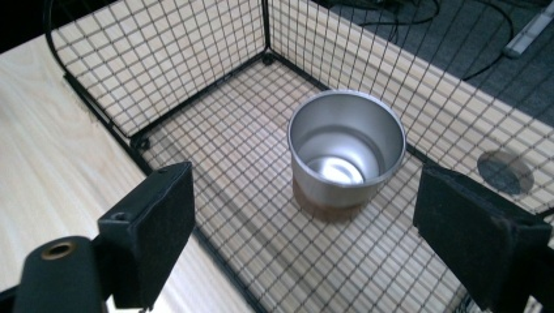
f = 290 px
Question: What's the depth of the point at <259, 234> in this frame? Tell me briefly.
Answer: Somewhere near 24.8 centimeters.

Question: Compute the norm of the vector from the point at <118, 198> to the point at <90, 170>. Tell me briefly.
Answer: 4.9 centimeters or so.

Question: which of the point at <55, 80> and the point at <71, 172> does the camera see from farther away
Tell me briefly.
Answer: Looks like the point at <55, 80>.

Question: Which is nearer in depth, the point at <178, 84> or the point at <90, 170>? Tell me briefly.
Answer: Should be the point at <90, 170>.

Question: What's the z-distance of the point at <302, 119> from the camera? Tell me briefly.
Answer: About 21.4 centimeters.

Question: The point at <118, 198> is how far from the camera? Tell me briefly.
Answer: Around 27.1 centimeters.

